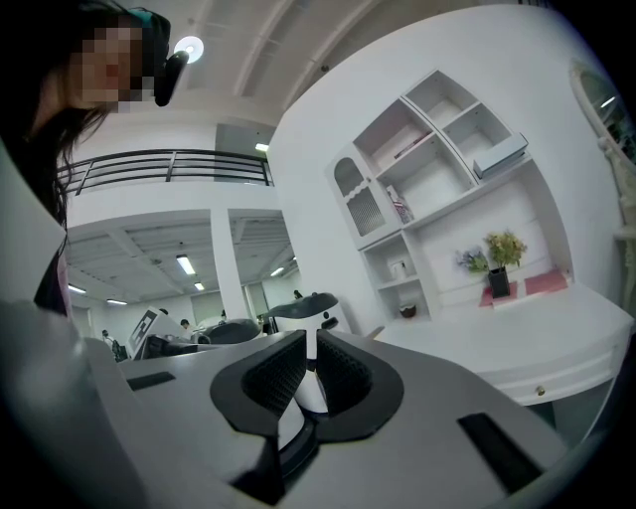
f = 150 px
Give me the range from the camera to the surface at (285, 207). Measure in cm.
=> Depth: 214.7 cm.
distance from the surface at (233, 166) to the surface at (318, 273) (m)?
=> About 2.473 m apart.
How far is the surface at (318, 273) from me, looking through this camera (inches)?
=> It's 68.4 in away.
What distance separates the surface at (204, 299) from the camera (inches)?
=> The depth is 207.1 in.
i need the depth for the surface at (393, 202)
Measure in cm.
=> 78.9 cm, roughly.
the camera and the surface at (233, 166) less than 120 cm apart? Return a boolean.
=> False
